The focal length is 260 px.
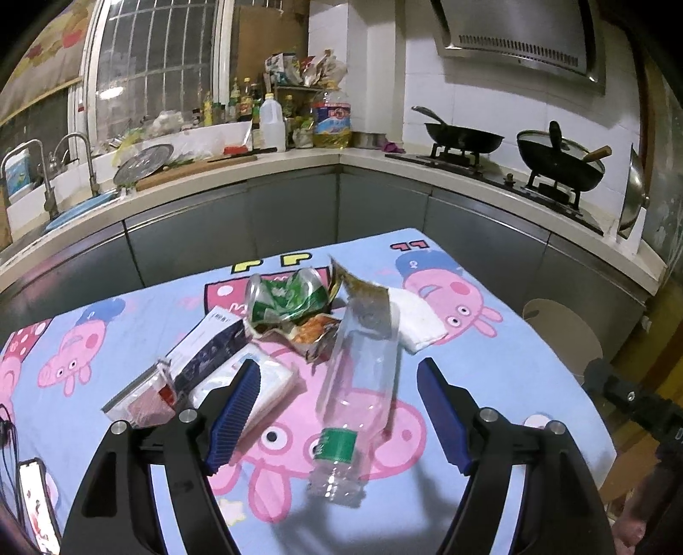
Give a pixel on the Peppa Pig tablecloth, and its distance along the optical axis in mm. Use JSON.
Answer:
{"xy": [491, 376], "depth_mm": 274}

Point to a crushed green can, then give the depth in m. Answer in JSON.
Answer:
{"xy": [286, 299], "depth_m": 0.332}

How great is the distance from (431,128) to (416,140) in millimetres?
451

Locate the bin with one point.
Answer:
[564, 333]

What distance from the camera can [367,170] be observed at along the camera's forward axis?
2.778 feet

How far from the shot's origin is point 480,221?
638 mm

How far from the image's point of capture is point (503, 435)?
0.06 meters

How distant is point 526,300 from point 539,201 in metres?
0.28

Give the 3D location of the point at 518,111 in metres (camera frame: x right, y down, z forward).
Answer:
(0.778, -0.784, 0.715)

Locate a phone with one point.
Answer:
(36, 500)

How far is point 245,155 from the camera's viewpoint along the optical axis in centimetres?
74.5

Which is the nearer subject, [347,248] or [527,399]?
[527,399]

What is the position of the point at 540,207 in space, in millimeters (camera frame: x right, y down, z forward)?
(524, -222, 501)

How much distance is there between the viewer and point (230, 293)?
0.38 m

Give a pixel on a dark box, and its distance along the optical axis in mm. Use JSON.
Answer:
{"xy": [209, 348], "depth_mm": 238}

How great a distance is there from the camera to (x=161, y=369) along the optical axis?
0.581 feet

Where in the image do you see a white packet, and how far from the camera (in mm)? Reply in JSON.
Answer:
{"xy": [276, 381], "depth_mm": 232}

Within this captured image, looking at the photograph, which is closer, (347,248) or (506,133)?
(347,248)

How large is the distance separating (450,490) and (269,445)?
0.18 meters

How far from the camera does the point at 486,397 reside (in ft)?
0.83

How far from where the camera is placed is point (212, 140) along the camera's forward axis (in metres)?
0.92

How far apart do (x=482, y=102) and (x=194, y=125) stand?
1.34m

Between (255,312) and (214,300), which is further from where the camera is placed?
(214,300)
